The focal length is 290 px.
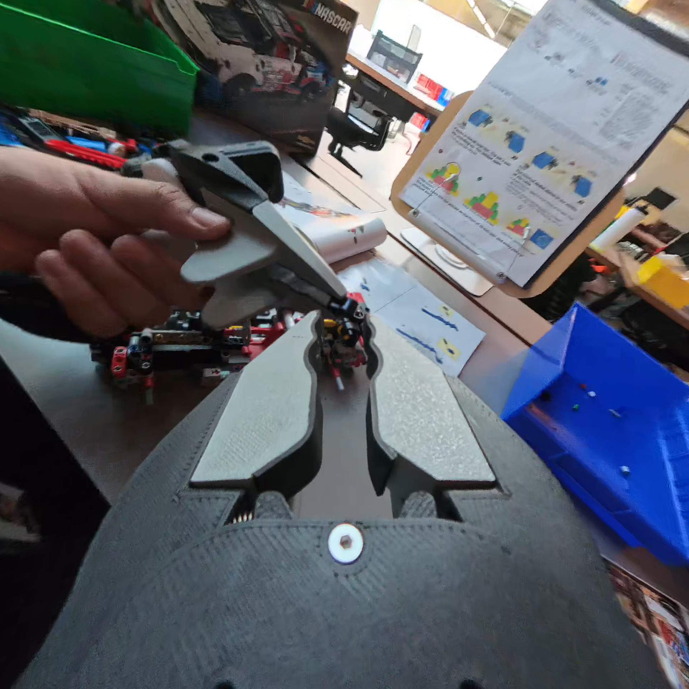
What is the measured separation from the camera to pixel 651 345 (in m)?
1.481

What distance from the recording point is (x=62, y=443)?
0.189m

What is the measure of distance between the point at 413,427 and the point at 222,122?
2.647 ft

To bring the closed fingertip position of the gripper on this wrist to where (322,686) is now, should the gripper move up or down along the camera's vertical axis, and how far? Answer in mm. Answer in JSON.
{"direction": "down", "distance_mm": 57}

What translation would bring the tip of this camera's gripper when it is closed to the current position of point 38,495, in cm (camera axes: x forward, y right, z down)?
(4.4, -20.8, 11.7)

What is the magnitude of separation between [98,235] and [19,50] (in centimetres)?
44.7

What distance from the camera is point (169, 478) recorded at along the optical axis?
0.064 m

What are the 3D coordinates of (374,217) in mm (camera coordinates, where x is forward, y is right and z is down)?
(507, 53, -222)

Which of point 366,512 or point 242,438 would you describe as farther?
point 366,512

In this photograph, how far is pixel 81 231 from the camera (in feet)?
0.446

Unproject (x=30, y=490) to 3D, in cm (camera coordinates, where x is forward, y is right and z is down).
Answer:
(21.0, -22.8, 10.6)

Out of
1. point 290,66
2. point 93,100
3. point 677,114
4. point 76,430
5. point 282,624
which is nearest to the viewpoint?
point 282,624

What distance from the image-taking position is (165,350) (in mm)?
232

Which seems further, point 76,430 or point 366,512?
point 366,512

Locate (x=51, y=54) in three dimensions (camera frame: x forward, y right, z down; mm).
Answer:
(366, -371, -367)

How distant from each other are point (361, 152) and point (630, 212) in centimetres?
273.8

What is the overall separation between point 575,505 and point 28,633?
0.485 m

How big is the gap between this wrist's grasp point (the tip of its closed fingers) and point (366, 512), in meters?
0.173

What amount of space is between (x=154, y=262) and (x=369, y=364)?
12.5 centimetres

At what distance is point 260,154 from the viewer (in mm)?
224

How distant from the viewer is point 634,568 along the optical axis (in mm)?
310

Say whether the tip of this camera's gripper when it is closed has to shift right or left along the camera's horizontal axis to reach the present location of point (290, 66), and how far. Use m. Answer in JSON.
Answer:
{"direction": "left", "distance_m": 0.114}

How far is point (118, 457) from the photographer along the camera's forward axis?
0.194 meters

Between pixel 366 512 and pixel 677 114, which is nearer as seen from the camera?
pixel 366 512

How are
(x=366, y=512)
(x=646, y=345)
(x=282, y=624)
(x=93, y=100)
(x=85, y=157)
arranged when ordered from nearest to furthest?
(x=282, y=624) < (x=366, y=512) < (x=85, y=157) < (x=93, y=100) < (x=646, y=345)

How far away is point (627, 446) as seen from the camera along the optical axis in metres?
0.445

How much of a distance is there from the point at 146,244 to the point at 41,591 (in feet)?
0.752
